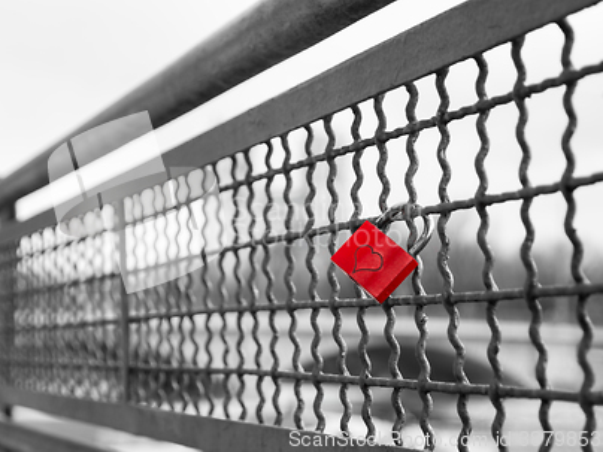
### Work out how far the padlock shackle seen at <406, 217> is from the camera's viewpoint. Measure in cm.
79.2 cm

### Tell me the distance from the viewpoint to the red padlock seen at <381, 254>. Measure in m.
0.805 m

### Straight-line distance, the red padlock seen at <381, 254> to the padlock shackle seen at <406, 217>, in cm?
3.0 cm

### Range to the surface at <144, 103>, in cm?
106.1 cm

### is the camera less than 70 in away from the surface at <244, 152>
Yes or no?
yes

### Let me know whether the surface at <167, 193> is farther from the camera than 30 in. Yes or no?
yes

